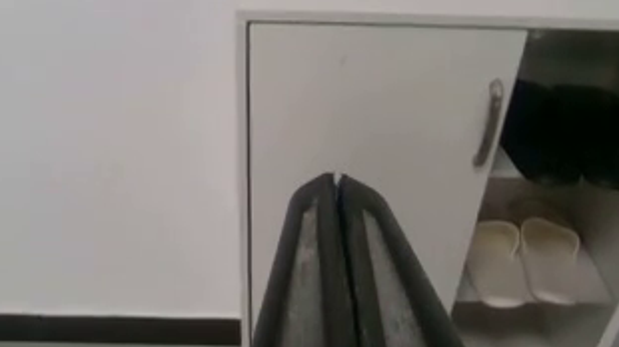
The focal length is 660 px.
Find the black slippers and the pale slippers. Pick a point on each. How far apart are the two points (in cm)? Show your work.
Black slippers: pixel (576, 136), depth ≈ 82.4 cm
Pale slippers: pixel (538, 258), depth ≈ 97.7 cm
Difference across the image ≈ 16.1 cm
Depth difference = 97.7 − 82.4 = 15.3 cm
Total distance = √(difference across the image² + depth difference²) = √(16.1² + 15.3²) = 22.2 cm
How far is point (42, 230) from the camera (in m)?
1.118
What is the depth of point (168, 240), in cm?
113.4
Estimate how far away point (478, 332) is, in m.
1.156
